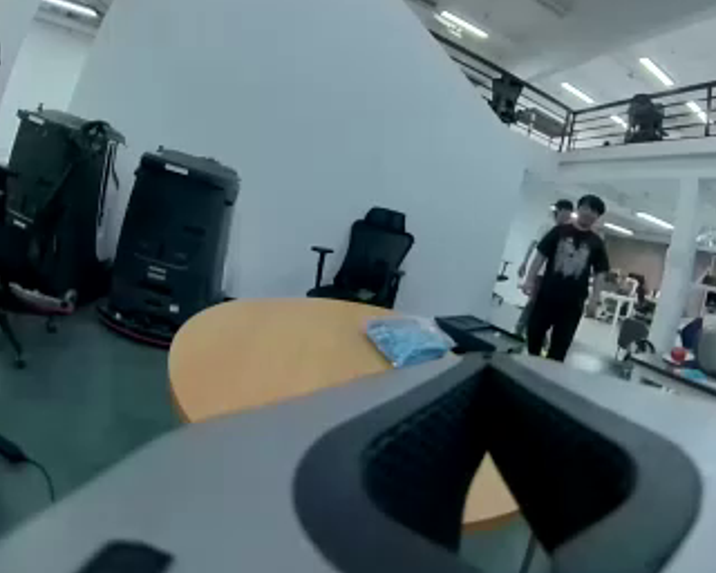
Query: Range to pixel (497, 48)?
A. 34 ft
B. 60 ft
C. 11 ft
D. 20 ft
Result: D
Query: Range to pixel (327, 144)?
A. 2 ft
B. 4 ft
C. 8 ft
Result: C
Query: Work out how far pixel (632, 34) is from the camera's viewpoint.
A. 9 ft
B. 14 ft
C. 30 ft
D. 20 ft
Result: A
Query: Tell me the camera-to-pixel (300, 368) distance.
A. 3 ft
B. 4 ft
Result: A
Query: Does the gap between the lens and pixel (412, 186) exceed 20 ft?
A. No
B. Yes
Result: A
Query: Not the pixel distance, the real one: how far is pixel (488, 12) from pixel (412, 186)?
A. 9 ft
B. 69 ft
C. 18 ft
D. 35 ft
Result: C
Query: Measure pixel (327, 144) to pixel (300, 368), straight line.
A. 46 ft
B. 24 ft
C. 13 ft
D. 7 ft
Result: D
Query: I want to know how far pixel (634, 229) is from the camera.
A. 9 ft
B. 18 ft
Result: B
